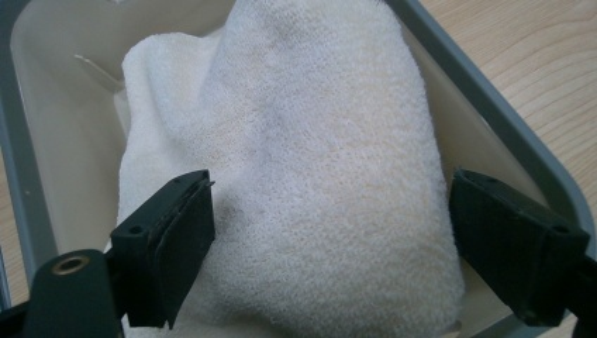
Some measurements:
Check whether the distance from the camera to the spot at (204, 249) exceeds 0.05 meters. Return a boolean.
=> True
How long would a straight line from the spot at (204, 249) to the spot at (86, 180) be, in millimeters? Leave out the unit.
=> 124
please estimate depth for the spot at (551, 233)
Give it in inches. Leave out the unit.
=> 2.4
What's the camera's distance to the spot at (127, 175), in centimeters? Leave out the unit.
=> 16.2
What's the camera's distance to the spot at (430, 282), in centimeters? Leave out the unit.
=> 7.2
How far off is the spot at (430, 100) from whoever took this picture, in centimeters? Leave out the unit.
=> 14.5
